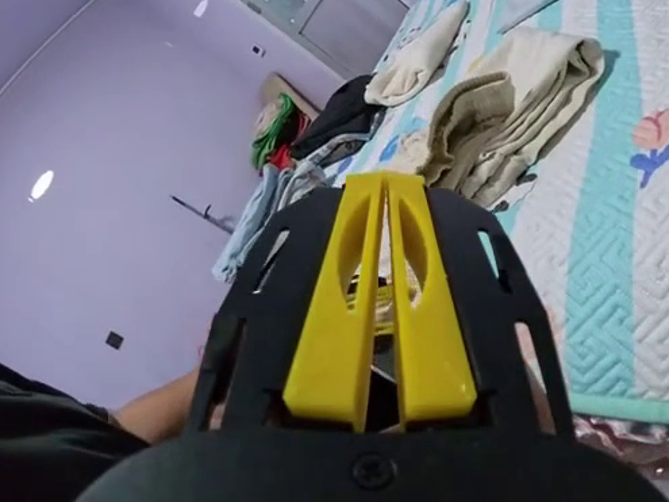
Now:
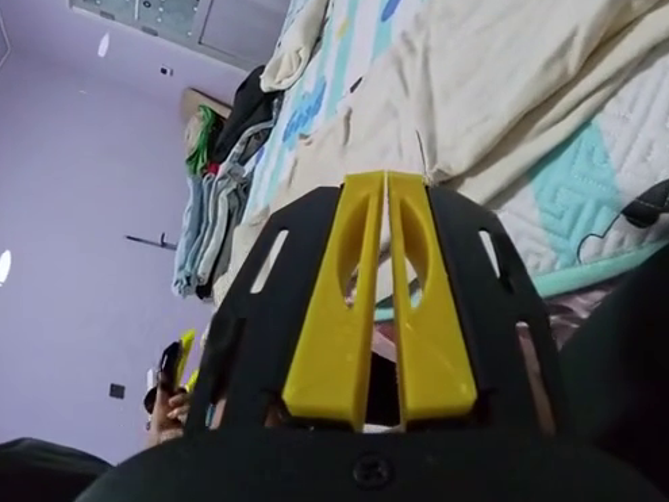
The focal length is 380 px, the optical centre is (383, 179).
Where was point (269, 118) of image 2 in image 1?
[366, 131]
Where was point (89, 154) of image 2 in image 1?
[160, 108]
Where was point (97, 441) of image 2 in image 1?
[79, 382]
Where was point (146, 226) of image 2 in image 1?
[193, 193]
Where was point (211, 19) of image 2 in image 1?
[318, 13]
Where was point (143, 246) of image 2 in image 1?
[185, 212]
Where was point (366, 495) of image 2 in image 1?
on the gripper
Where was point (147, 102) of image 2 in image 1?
[231, 75]
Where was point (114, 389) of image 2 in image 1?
[112, 337]
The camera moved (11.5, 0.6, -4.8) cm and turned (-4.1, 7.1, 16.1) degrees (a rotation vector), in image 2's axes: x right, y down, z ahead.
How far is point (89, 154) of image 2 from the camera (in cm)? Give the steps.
Same point in image 1: (160, 108)
Lens distortion: too large to triangulate
Estimated depth ≈ 254.1 cm
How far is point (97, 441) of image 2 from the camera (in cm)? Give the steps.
Same point in image 1: (79, 382)
Lens distortion: too large to triangulate
Estimated depth ≈ 189.7 cm
